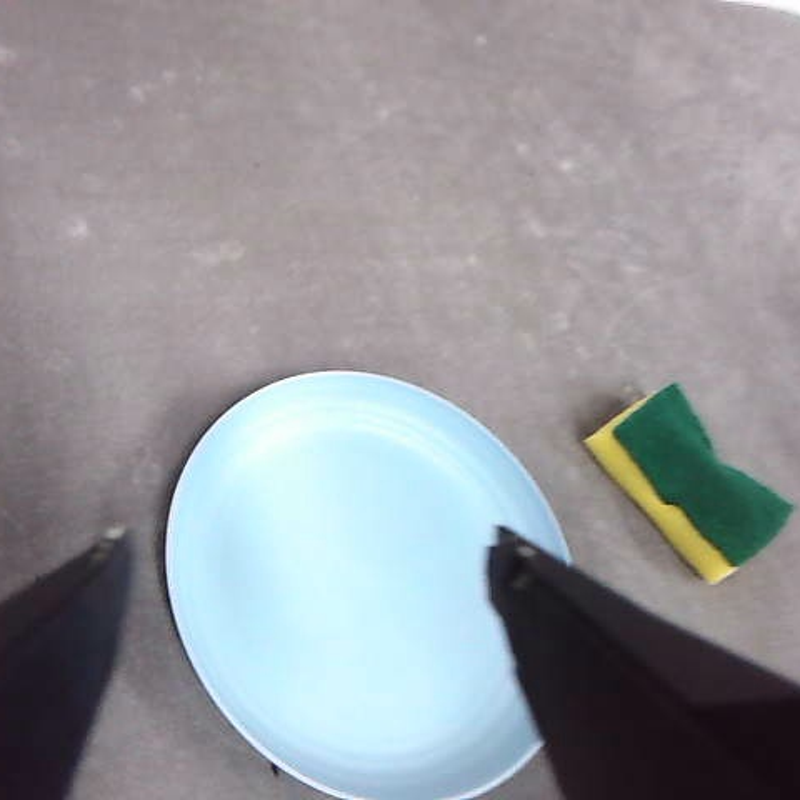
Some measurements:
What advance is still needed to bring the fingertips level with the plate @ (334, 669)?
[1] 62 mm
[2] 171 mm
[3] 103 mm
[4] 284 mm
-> [2]
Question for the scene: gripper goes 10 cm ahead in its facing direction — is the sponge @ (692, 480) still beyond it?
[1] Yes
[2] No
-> [1]
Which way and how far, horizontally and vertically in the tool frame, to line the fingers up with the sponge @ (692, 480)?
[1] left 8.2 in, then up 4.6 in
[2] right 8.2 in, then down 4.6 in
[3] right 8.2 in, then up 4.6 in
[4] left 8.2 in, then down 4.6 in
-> [2]
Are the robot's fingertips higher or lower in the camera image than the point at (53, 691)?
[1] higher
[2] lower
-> [1]
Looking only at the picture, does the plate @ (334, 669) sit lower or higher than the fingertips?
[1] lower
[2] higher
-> [1]
